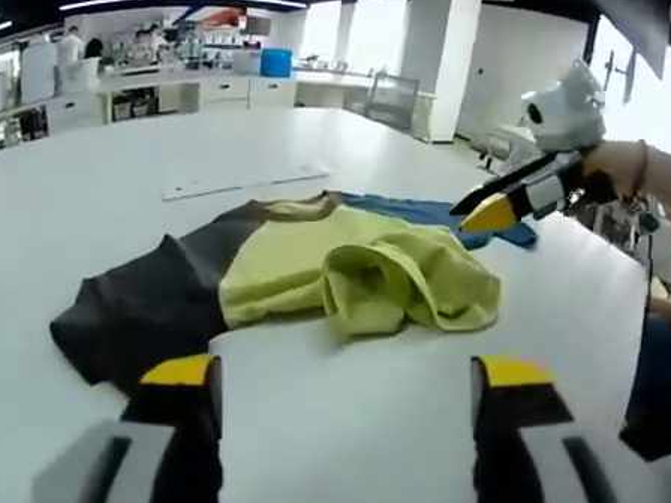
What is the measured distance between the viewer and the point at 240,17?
518.5 cm

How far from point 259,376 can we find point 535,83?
5.235 metres

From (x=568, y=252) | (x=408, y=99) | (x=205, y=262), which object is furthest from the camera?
(x=408, y=99)

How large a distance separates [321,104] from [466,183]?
286.8cm

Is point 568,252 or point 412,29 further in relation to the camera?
point 412,29

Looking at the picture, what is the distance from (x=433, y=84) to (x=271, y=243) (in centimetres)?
439.1

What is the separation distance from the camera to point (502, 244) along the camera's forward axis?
0.435 m

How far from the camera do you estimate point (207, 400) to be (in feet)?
0.268

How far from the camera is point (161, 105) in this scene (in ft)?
12.922

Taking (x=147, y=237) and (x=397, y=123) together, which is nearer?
(x=147, y=237)

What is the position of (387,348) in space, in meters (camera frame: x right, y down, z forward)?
(0.043, 0.081, 0.255)

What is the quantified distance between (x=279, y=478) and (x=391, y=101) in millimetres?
3066

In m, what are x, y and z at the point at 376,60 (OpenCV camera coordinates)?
(0.758, -3.537, 5.086)

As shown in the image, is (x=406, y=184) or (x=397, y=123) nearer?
(x=406, y=184)

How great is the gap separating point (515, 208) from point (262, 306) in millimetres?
239

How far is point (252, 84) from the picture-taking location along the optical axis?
7.046 feet

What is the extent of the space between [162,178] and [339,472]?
1.595 feet

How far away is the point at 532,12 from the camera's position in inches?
123.05

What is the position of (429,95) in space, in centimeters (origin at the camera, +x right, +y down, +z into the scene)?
(117.1, -194.0, 348.3)

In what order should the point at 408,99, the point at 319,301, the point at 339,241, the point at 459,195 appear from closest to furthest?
the point at 319,301
the point at 339,241
the point at 459,195
the point at 408,99

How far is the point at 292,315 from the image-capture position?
274 millimetres

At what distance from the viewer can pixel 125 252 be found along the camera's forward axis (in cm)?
30.0

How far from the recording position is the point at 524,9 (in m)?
3.195
